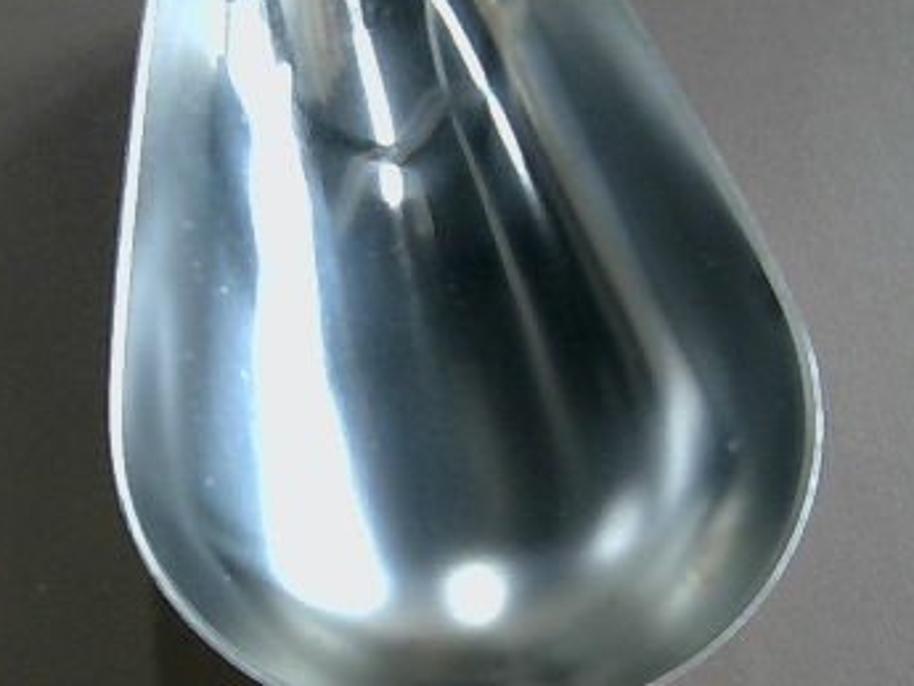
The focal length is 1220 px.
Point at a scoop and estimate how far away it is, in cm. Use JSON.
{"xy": [462, 398], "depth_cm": 19.5}
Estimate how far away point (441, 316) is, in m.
0.201
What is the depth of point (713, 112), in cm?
22.2
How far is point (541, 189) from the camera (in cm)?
20.3
